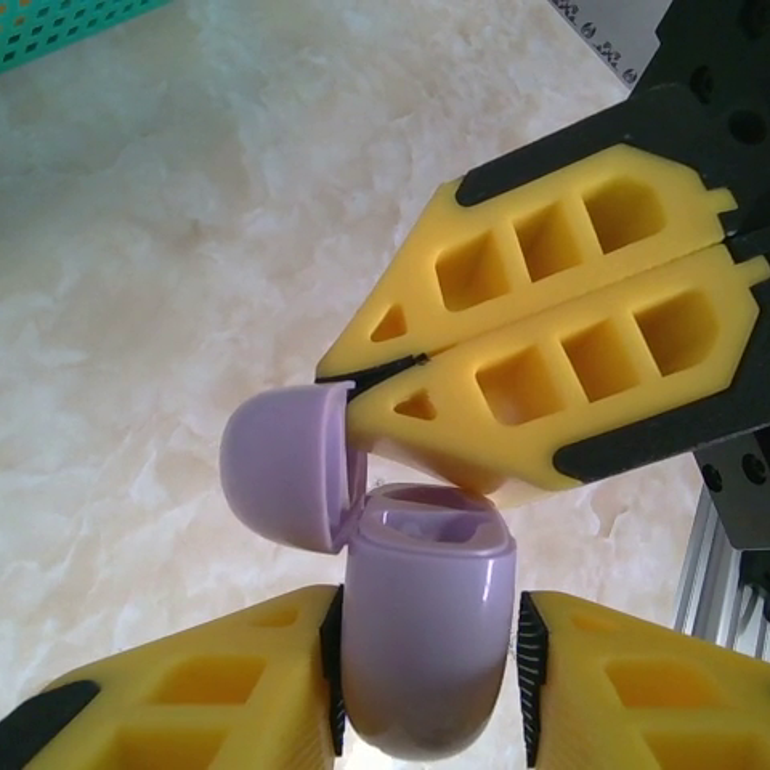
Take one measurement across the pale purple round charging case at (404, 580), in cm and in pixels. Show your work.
True span ≈ 4.9 cm
Edges: (296, 388), (485, 724)
Apparent span = √((485 − 296)² + (724 − 388)²) = 386 px
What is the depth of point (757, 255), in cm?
8.6
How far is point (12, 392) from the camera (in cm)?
24.8
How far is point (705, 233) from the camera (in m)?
0.088
